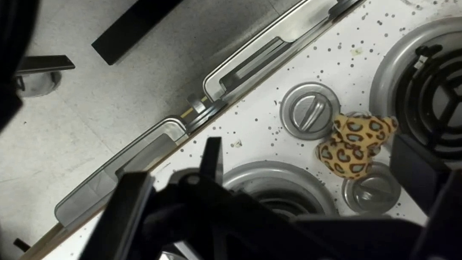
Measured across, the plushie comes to 2 inches.
